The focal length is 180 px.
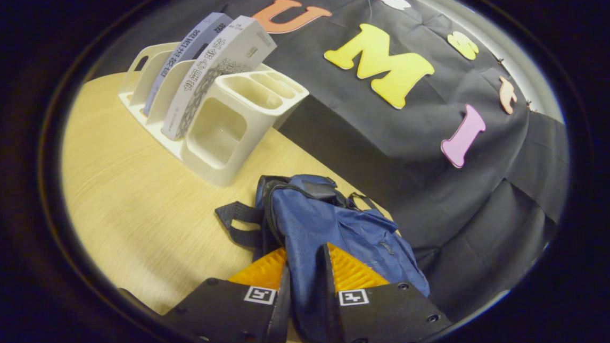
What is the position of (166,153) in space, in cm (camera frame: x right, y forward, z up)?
(-21.1, 20.3, 3.6)

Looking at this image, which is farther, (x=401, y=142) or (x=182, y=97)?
(x=401, y=142)

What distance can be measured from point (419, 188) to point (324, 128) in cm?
48.9

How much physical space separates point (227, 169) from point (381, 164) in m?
0.57

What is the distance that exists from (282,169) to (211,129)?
0.682 ft

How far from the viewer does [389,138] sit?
591 mm

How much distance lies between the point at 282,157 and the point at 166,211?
347 mm

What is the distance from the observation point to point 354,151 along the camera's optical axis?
627 millimetres

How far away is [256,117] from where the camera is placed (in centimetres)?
19.0

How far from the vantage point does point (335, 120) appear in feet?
1.97

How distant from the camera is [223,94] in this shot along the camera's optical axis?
0.598ft

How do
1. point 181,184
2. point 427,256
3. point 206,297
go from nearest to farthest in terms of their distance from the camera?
point 206,297 < point 181,184 < point 427,256

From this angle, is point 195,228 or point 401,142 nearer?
point 195,228

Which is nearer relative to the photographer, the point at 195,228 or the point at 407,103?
the point at 195,228

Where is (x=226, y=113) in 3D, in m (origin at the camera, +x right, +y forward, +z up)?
(-0.114, 0.226, 0.098)

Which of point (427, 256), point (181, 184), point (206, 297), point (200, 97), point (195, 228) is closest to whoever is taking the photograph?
point (206, 297)

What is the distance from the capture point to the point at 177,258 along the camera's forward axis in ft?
0.37

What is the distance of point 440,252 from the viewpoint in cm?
63.2

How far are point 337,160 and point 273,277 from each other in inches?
23.44

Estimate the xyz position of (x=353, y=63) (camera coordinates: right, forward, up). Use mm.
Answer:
(176, 532, 473)

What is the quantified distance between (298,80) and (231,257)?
0.65 metres

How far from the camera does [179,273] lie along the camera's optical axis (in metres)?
0.10

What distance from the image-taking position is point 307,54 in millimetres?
542
